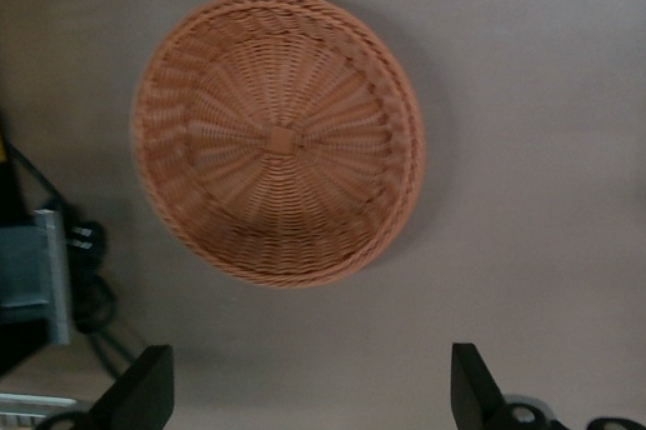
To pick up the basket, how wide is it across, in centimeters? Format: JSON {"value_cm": 29}
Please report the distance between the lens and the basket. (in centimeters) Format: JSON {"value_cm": 50}
